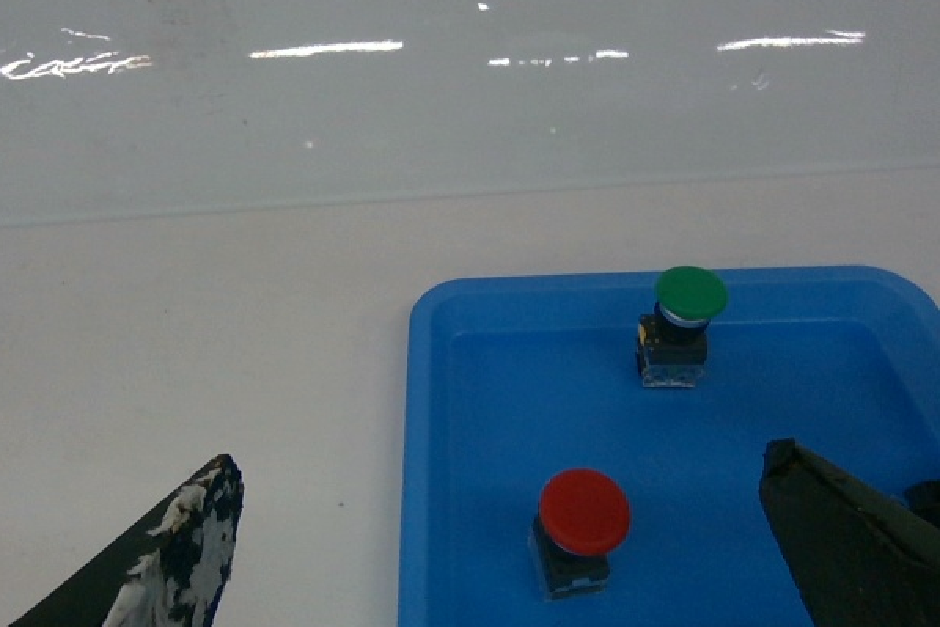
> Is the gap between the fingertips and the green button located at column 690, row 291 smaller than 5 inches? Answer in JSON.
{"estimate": false}
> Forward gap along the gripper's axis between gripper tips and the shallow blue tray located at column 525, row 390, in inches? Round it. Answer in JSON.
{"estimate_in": 10}
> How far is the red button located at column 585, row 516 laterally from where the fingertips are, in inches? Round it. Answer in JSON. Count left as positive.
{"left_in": -2}
